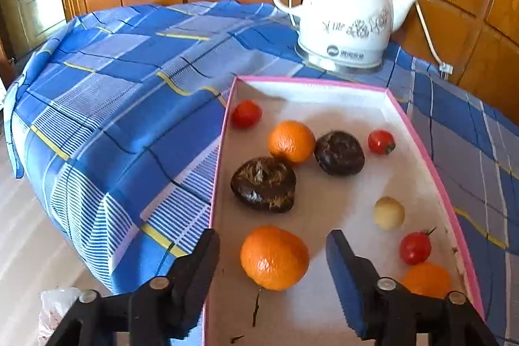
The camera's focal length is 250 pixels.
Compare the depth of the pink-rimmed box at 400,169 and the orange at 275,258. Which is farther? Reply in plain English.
It's the pink-rimmed box.

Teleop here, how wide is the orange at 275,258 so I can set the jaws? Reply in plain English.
I'd say 4.1 cm.

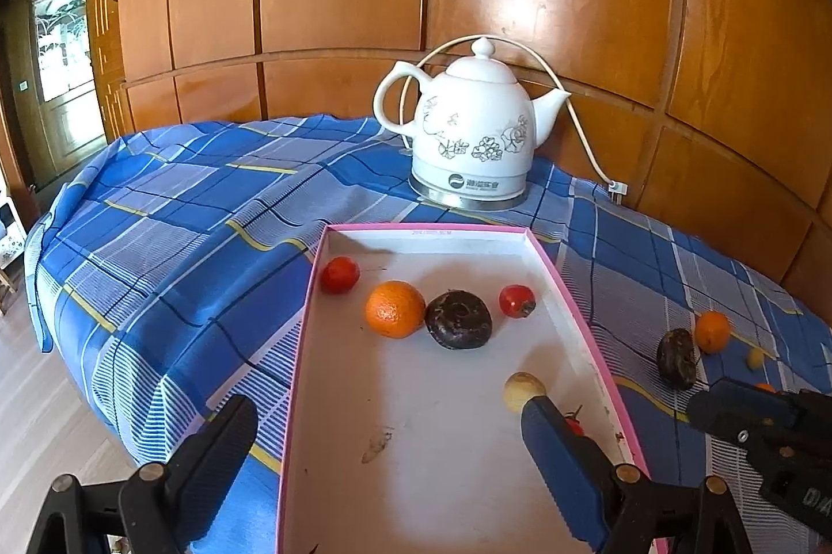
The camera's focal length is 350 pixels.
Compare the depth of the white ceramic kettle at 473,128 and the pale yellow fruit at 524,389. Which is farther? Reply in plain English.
It's the white ceramic kettle.

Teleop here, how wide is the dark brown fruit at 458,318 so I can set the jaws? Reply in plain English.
I'd say 4.6 cm.

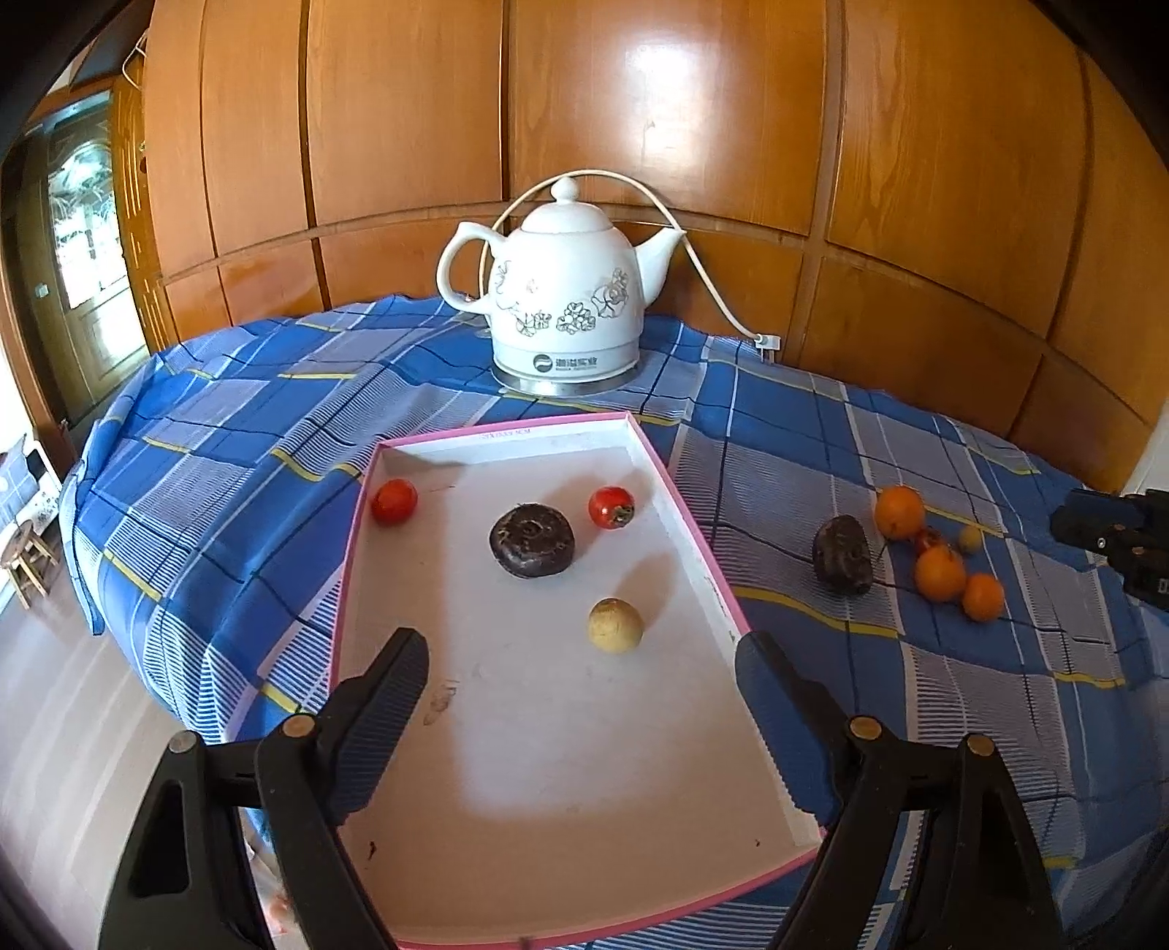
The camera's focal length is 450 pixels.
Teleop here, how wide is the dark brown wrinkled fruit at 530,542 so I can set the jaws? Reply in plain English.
I'd say 4.6 cm.

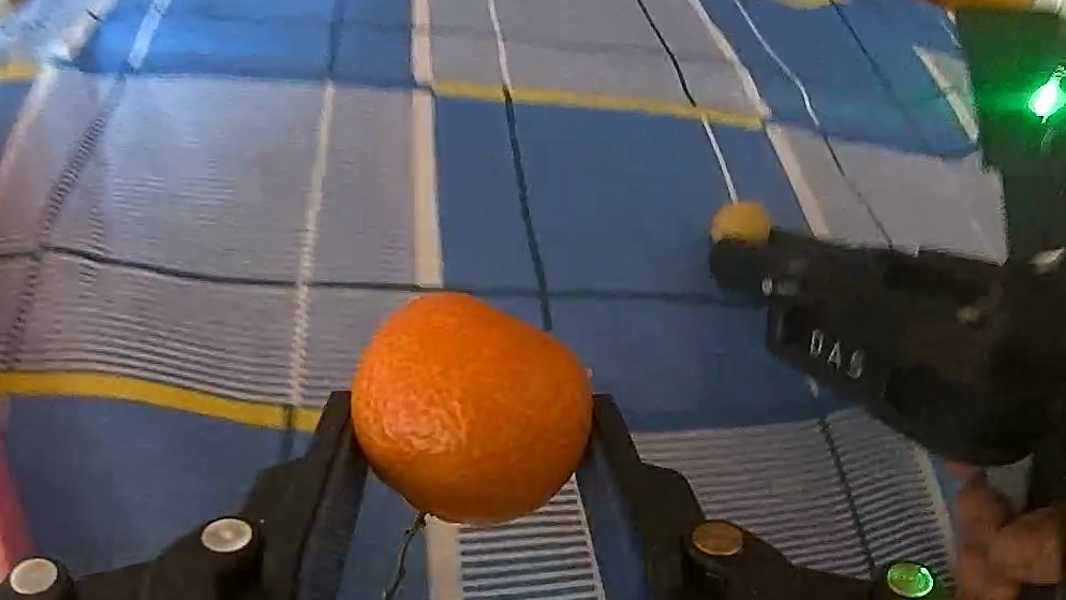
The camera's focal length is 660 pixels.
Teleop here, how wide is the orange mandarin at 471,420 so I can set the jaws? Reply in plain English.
I'd say 4.1 cm.

